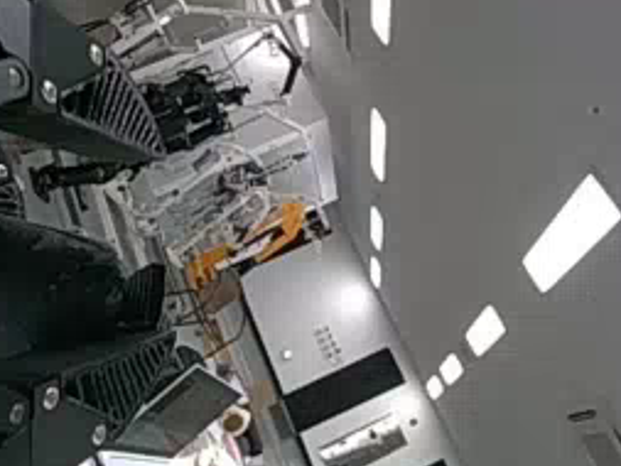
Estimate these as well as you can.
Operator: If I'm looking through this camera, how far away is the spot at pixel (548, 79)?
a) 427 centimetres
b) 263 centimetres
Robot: b)
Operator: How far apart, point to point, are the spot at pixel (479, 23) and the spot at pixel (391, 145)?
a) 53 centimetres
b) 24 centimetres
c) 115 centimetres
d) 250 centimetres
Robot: d)
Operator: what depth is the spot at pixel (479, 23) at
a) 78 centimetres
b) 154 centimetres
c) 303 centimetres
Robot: c)
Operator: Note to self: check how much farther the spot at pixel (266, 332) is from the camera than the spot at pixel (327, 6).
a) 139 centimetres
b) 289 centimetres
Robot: b)
